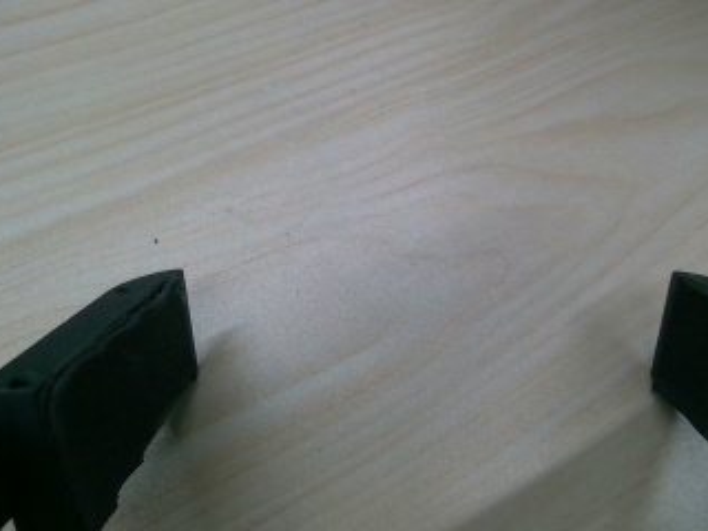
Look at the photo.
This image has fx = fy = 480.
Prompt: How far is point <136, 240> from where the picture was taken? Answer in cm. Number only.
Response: 11.4

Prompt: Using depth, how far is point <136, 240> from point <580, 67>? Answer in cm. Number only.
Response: 12.6

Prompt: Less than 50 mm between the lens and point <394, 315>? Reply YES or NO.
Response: NO.

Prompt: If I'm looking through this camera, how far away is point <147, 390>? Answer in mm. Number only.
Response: 74

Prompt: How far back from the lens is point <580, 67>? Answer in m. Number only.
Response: 0.132

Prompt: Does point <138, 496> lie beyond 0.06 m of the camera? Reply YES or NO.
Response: YES.

